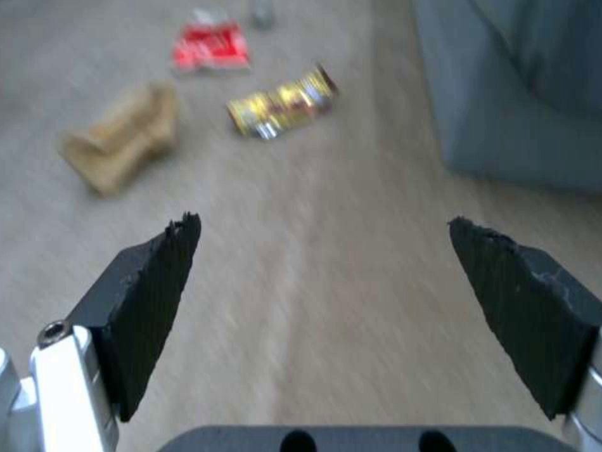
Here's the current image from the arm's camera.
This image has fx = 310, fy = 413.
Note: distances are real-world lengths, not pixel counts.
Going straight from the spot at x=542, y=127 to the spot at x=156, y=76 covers 70 centimetres.
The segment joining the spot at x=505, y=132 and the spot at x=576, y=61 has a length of 14 centimetres.
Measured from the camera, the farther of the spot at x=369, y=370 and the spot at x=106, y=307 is the spot at x=369, y=370.
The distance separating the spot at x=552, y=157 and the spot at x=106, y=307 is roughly 56 centimetres.
